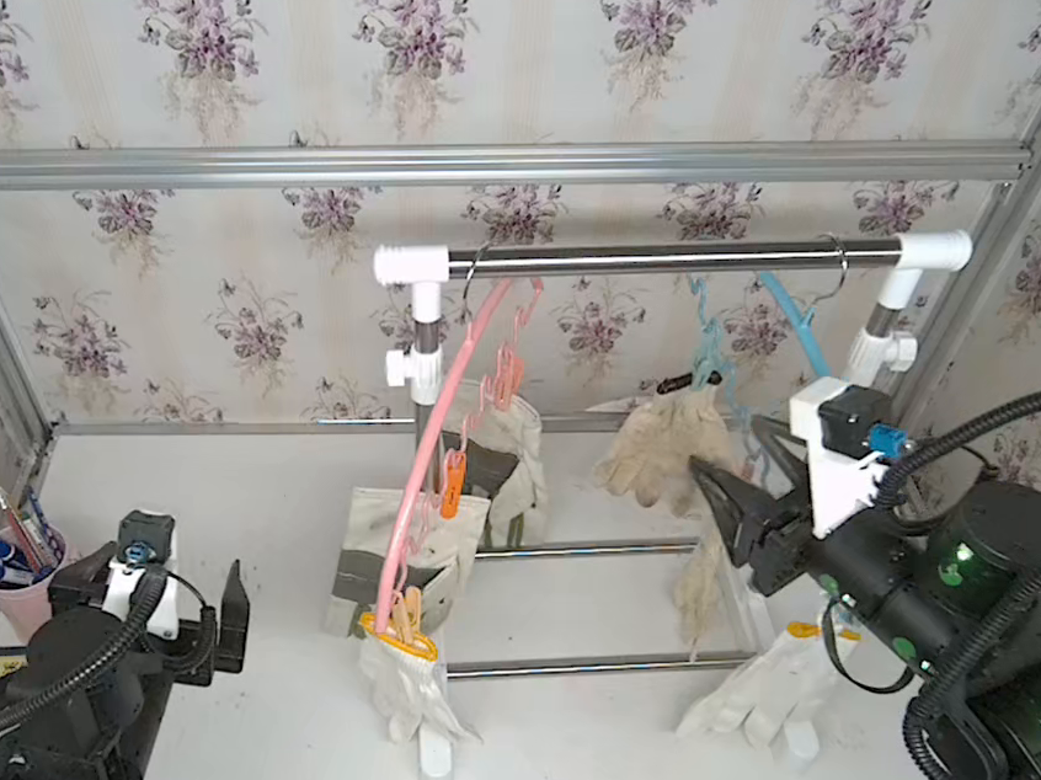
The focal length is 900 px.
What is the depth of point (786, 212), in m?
1.056
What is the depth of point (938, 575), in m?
0.482
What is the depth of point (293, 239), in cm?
107.0
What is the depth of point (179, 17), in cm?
87.6
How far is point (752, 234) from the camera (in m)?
1.073
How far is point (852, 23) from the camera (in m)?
0.894
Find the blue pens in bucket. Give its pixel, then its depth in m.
(26, 550), 0.983 m
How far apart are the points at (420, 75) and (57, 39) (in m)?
0.361
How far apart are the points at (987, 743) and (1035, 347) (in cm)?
72.5
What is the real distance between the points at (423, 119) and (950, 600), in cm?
73.7
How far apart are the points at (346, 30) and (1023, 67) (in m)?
0.688
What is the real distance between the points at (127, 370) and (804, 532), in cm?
93.7
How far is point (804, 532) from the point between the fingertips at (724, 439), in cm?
10.8
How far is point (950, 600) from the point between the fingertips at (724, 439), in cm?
19.4
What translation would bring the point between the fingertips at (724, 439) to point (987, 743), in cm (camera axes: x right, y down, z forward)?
8.7, 17.2, -16.2
